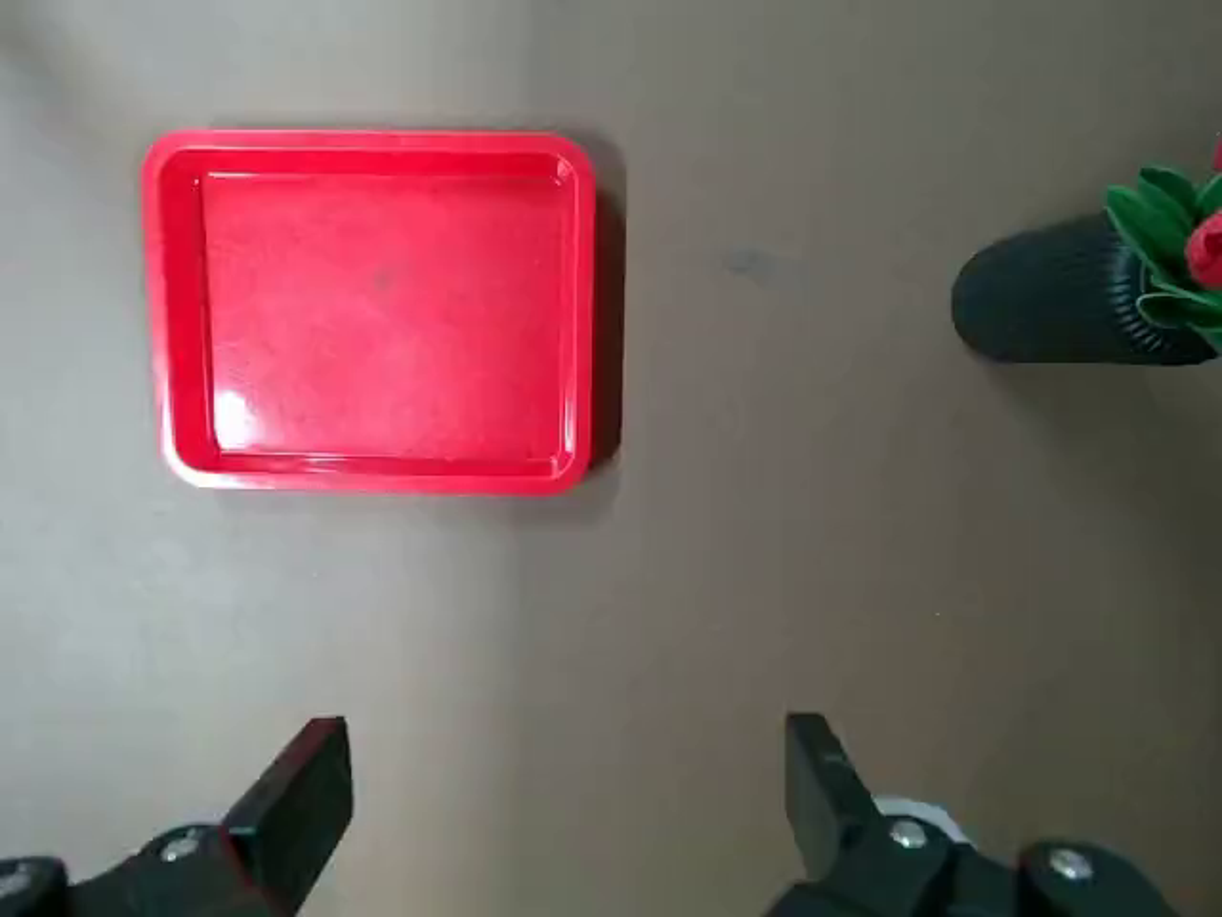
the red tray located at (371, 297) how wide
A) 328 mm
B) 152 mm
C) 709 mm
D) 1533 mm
A
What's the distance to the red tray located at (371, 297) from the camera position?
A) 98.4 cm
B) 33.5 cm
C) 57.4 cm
C
